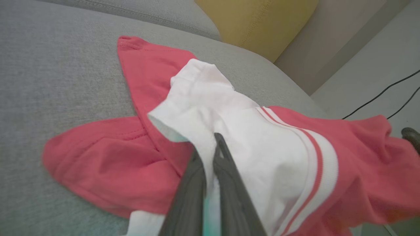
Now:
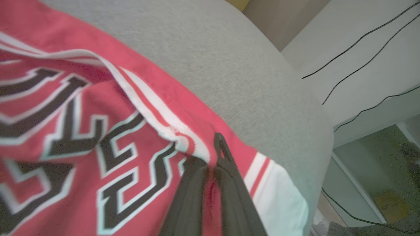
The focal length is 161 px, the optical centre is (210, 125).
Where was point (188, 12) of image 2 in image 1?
[243, 66]
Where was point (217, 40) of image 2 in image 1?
[264, 87]
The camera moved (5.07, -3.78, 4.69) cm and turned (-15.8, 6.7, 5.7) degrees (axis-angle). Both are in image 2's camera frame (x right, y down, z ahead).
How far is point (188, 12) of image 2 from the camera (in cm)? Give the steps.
Same point in image 1: (243, 66)
Lens distortion: small
Without the rotation = (243, 66) rotated by (15.8, -6.7, -5.7) degrees = (218, 7)
Parallax in x = 218 - 188 = 30 px
Pixels from centre = 218 - 210 = 8 px
Depth = (focal length * move right - pixels from centre * move ahead) / parallax = (161 * 5.07 - 8 * 4.69) / 30 = (816.27 - 37.52) / 30 = 778.75 / 30 = 26.0 cm
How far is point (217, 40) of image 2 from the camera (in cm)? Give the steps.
Same point in image 1: (264, 87)
Lens distortion: small
Without the rotation = (264, 87) rotated by (15.8, -6.7, -5.7) degrees = (242, 33)
Parallax in x = 242 - 217 = 25 px
Pixels from centre = 242 - 210 = 32 px
Depth = (focal length * move right - pixels from centre * move ahead) / parallax = (161 * 5.07 - 32 * 4.69) / 25 = (816.27 - 150.08) / 25 = 666.19 / 25 = 26.6 cm
